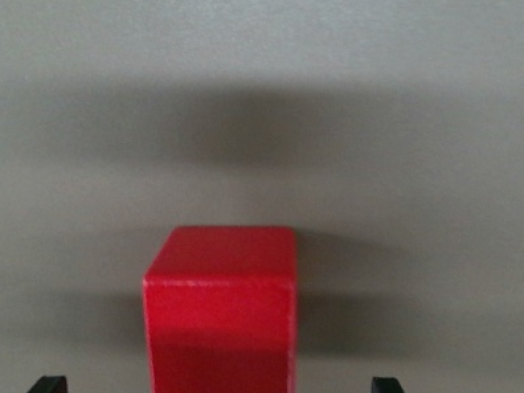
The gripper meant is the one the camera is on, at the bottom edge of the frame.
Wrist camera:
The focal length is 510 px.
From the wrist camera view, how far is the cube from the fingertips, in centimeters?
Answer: About 3.5 centimeters.
